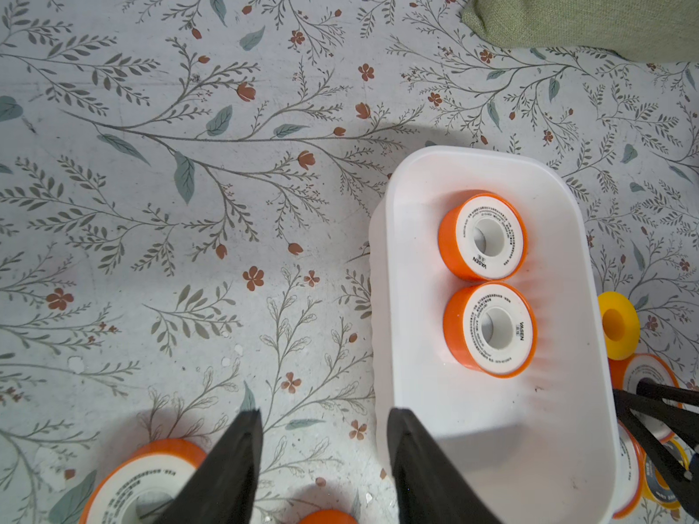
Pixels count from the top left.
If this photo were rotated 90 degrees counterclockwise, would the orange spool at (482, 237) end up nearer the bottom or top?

Top

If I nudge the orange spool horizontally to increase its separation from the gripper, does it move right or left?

Right

